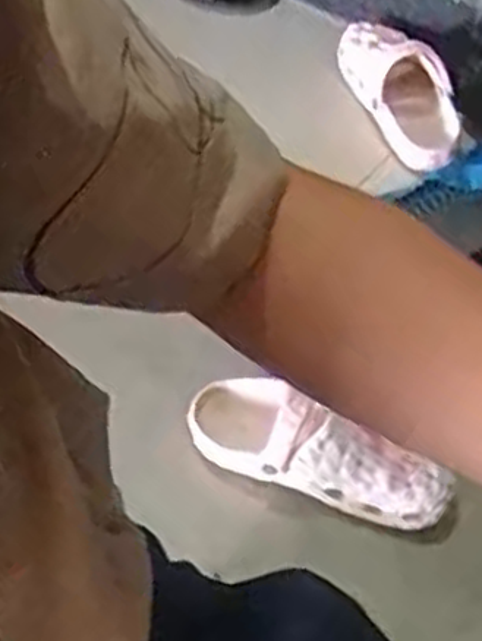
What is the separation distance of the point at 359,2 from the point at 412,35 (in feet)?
0.420

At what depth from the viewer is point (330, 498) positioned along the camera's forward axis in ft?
2.933

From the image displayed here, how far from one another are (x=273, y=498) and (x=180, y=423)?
12.2 centimetres

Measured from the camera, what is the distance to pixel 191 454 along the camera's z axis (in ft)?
3.185

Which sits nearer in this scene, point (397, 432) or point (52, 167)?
point (52, 167)

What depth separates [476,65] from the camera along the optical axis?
124.2 centimetres

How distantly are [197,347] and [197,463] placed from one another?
11.7cm

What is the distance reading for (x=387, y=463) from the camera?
0.874 meters

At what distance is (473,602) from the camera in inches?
34.23

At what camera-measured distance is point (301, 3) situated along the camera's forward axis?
1418 millimetres

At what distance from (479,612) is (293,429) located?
0.246 metres

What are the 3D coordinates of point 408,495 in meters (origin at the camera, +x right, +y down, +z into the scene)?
(0.154, 0.162, 0.872)

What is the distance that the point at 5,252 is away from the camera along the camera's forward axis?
0.317 m

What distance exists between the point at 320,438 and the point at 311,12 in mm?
793

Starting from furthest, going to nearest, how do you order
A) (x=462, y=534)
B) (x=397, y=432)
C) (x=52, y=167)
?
(x=462, y=534) > (x=397, y=432) > (x=52, y=167)

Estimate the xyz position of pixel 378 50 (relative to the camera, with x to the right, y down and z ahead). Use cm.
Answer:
(18.3, -35.7, 126.0)

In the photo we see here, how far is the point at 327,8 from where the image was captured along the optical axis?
54.54 inches

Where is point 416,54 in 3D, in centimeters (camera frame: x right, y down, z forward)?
(22.8, -34.5, 123.1)

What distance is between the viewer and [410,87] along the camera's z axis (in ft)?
4.133

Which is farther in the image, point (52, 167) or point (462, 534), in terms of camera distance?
point (462, 534)

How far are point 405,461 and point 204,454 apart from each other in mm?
200

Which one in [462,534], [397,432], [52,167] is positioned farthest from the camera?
[462,534]
